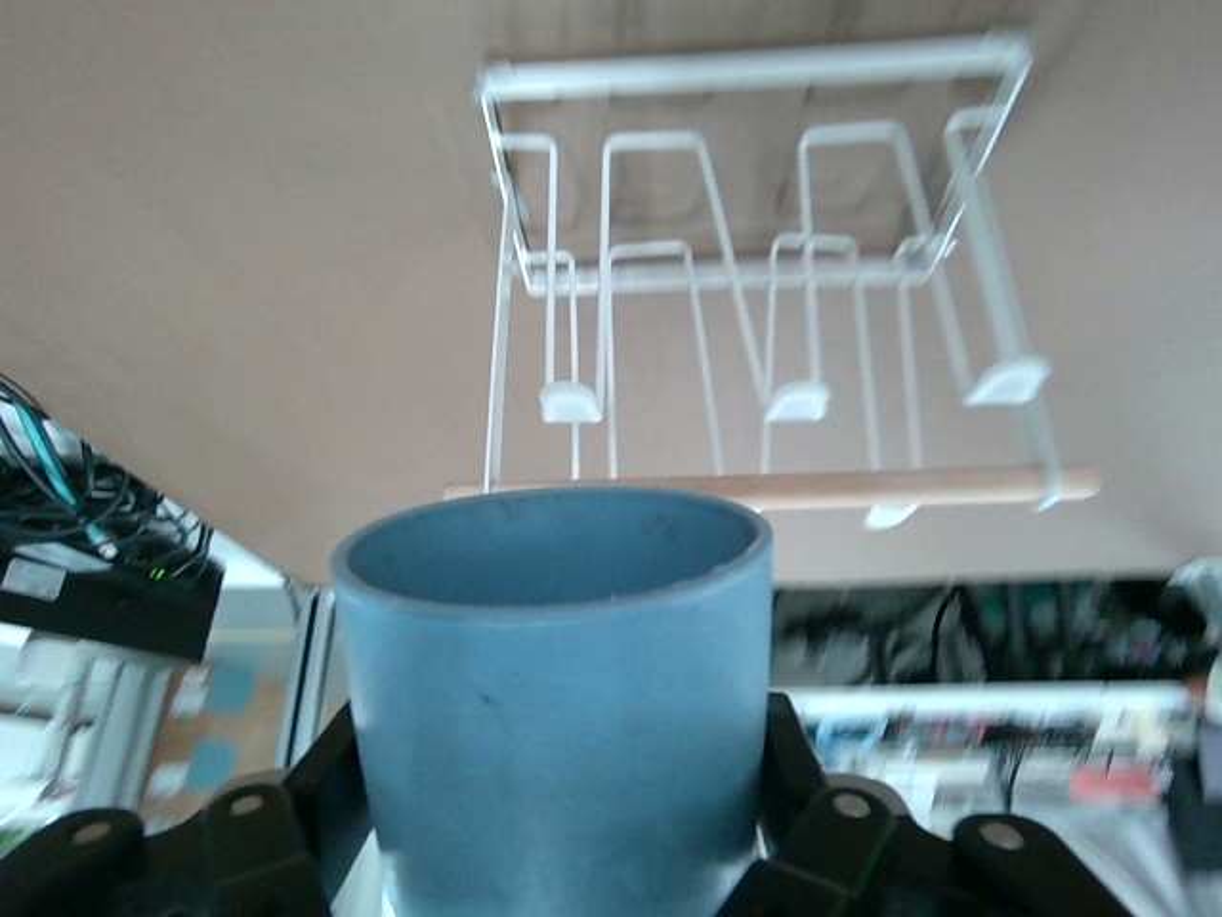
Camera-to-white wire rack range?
41.1cm

